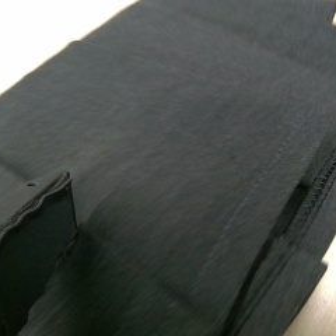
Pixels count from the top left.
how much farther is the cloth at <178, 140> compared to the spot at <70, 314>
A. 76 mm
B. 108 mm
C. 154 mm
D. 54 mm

D.

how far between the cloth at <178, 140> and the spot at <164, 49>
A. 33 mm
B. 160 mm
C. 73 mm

C.

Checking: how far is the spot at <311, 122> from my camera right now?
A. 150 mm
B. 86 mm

A.

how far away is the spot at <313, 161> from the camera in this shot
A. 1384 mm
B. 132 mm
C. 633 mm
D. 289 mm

B.

